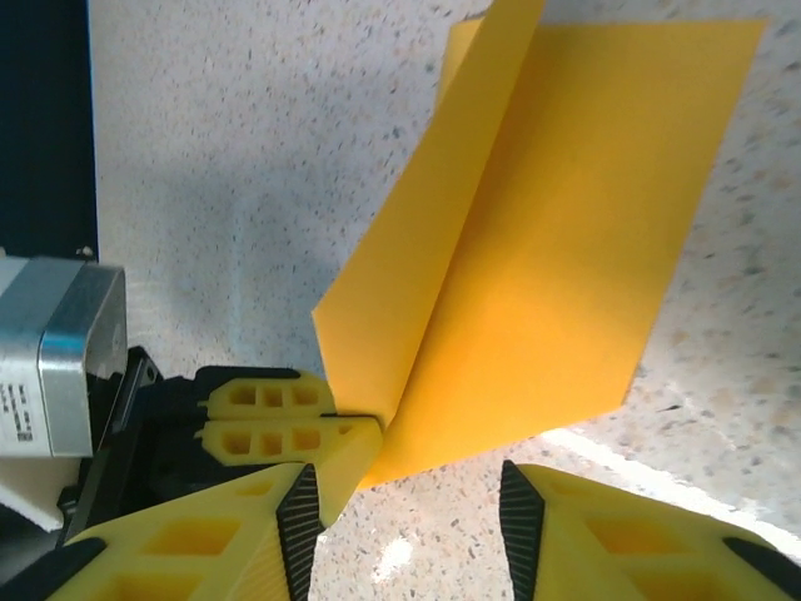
Q1. Tell me how to nudge the arm so it's aiming right at the paper near (518, 307). Round it.
A1. Right by 3 centimetres, up by 0 centimetres

Q2. How far away from the viewer does the paper near (518, 307) sit? Round it.
A2. 15 centimetres

